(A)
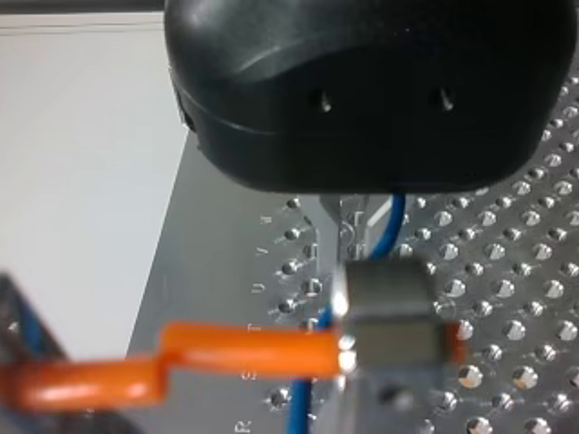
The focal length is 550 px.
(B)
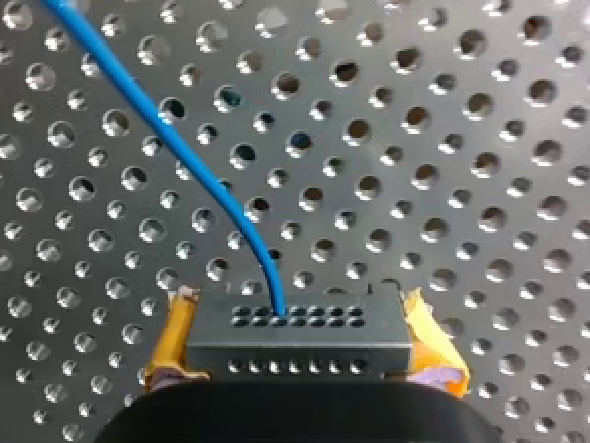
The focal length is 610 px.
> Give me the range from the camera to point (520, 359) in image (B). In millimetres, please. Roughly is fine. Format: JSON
{"estimate_mm": 237}
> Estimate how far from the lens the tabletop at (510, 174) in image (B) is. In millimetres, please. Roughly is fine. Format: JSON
{"estimate_mm": 210}
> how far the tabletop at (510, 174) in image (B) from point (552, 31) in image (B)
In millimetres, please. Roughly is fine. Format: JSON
{"estimate_mm": 47}
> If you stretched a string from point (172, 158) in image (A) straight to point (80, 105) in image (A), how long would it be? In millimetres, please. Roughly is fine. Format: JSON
{"estimate_mm": 101}
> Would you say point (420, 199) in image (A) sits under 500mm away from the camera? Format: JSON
{"estimate": true}
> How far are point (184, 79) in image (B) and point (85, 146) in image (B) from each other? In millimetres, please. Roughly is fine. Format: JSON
{"estimate_mm": 43}
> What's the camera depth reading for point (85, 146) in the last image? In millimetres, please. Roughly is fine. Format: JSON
{"estimate_mm": 212}
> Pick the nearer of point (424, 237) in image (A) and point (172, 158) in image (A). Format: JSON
{"estimate": "point (424, 237) in image (A)"}
